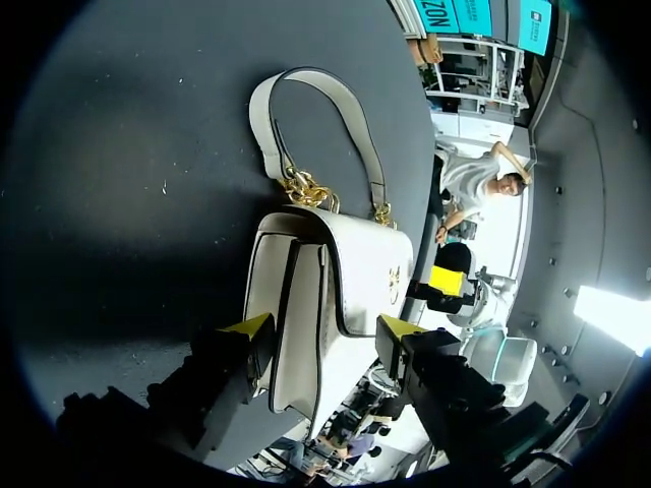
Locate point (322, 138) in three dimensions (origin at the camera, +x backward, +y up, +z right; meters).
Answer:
(-0.146, 0.076, -0.002)

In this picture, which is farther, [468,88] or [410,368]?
[468,88]

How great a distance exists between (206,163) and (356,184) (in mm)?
149

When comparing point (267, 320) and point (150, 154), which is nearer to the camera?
point (150, 154)

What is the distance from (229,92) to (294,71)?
0.144 feet

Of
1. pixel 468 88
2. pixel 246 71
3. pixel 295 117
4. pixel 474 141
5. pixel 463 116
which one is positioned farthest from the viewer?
pixel 474 141

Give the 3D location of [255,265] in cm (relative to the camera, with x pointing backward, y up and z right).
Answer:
(-11.1, -1.3, -3.7)

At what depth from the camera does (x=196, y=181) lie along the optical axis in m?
0.081

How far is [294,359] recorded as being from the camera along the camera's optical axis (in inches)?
3.80

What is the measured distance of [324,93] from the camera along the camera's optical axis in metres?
0.133

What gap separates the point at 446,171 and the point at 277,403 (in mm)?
1708

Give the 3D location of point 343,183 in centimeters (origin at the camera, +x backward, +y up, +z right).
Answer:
(-18.3, 5.1, 1.6)

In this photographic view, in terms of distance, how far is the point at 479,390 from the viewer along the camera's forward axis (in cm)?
4.3

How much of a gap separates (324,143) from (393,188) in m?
0.184

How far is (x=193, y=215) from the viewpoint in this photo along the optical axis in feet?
0.276

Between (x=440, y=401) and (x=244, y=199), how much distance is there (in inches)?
4.77

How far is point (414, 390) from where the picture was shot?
0.198 ft

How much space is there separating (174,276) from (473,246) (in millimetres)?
4963

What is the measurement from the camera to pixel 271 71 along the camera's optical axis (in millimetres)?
93

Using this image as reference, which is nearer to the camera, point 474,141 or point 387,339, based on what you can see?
point 387,339

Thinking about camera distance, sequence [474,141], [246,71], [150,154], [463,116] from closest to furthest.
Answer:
1. [150,154]
2. [246,71]
3. [463,116]
4. [474,141]

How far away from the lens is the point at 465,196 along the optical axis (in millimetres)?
1320

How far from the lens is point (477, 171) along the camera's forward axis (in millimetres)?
1230
